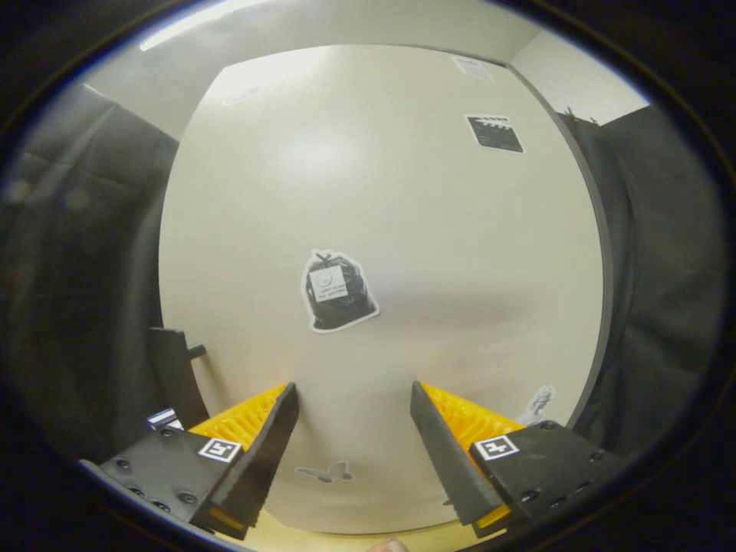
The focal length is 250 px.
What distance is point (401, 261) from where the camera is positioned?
0.144 metres

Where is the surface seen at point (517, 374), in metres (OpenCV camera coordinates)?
(0.101, 0.074, 0.134)

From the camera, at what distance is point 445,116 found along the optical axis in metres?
0.155

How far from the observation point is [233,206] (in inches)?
5.90

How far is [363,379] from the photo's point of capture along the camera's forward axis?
13.7 centimetres

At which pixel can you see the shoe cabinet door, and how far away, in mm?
(402, 230), 145 mm

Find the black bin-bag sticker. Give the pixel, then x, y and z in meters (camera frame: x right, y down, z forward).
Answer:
(337,291), at (-0.017, 0.010, 0.143)

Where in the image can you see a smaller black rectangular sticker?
[494, 133]

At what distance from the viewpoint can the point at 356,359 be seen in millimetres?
139

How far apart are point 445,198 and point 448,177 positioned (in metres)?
0.019

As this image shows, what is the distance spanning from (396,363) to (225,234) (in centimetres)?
14.5

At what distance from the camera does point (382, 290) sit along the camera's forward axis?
0.466 feet

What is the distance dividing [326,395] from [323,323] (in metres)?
0.053

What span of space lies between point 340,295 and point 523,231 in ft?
0.426

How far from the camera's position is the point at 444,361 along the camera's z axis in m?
0.137

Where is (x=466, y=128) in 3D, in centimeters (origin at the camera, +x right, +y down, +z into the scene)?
(7.7, -13.3, 15.3)

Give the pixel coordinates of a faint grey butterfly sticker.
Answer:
[329,476]

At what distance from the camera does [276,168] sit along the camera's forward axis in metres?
0.152
